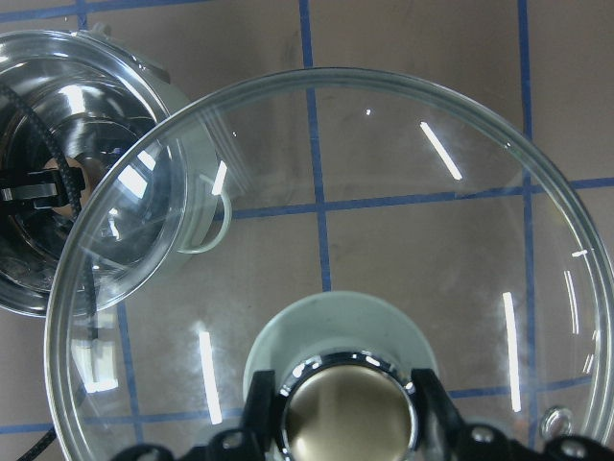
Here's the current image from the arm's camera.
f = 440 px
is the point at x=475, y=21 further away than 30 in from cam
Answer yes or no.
No.
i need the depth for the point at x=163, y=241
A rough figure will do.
I'd say 0.34 m.
